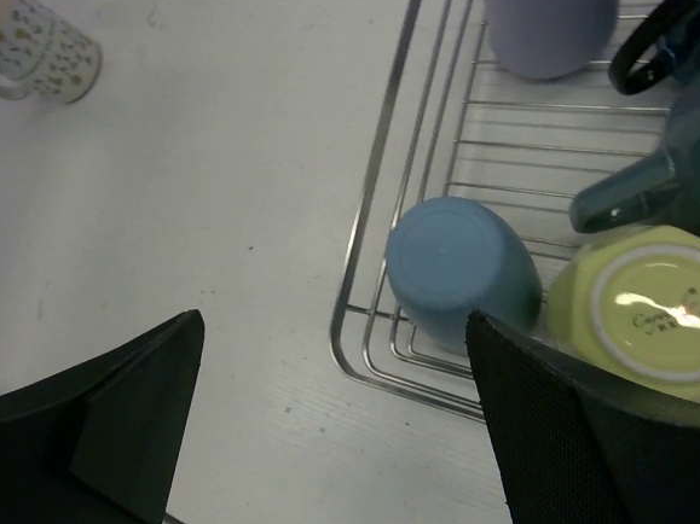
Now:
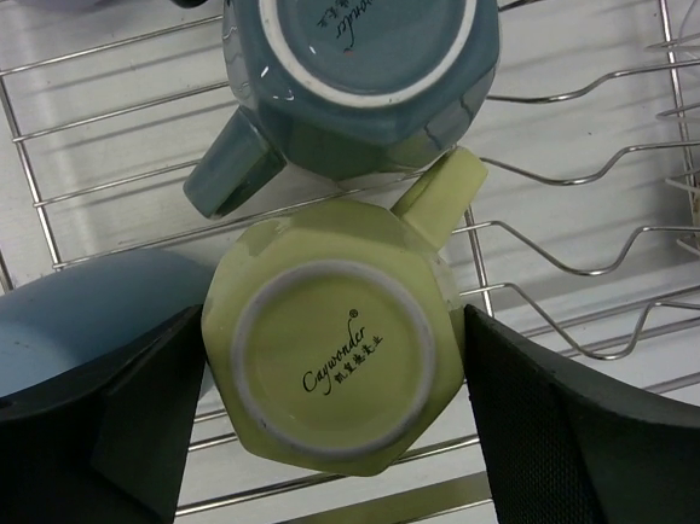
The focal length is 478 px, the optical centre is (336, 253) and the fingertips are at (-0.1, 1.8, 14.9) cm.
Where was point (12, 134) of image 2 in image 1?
[455, 137]
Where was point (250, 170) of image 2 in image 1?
[639, 195]
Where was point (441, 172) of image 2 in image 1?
out of view
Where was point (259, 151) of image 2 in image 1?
[664, 178]
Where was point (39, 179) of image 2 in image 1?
[454, 170]
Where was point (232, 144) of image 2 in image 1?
[642, 170]
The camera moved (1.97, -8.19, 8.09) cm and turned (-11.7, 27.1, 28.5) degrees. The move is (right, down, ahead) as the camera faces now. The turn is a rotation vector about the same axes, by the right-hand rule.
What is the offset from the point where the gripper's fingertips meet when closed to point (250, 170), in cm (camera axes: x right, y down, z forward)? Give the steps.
In image 1: (639, 195)
Lens distortion: small
Without the rotation = (639, 195) rotated by (11.7, -27.1, -28.5) degrees = (318, 33)
Parallax in y = 33 − 170 = -137 px
Pixels from centre = 33 − 253 = -220 px
Depth = (focal length × move down − pixels from centre × move ahead) / parallax = (478 × (-8.19) − (-220) × 8.09) / (-137) = (-3914.82 − (-1779.8)) / (-137) = -2135.02 / (-137) = 15.6 cm
Right of the camera = (x − centre x) × depth / focal length = (250 − 336) × 15.6 / 478 = -2.8 cm
Down from the camera = (y − centre y) × depth / focal length = (170 − 253) × 15.6 / 478 = -2.7 cm
From the fingertips = (right, down, depth) − fingertips = (-2.8, -2.7, 15.6) − (-0.1, 1.8, 14.9) = (-2.7, -4.5, 0.7) cm
Is that point where the fingertips would close? no
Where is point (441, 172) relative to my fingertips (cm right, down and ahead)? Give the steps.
In image 1: out of view, so can't triangulate
Depth ≈ 16.5 cm
Right of the camera = (x − centre x) × depth / focal length = (441 − 336) × 16.5 / 478 = 3.6 cm
Down from the camera = (y − centre y) × depth / focal length = (172 − 253) × 16.5 / 478 = -2.8 cm
From the fingertips = (right, down, depth) − fingertips = (3.6, -2.8, 16.5) − (-0.1, 1.8, 14.9) = (3.7, -4.6, 1.6) cm
Is that point where the fingertips would close? no
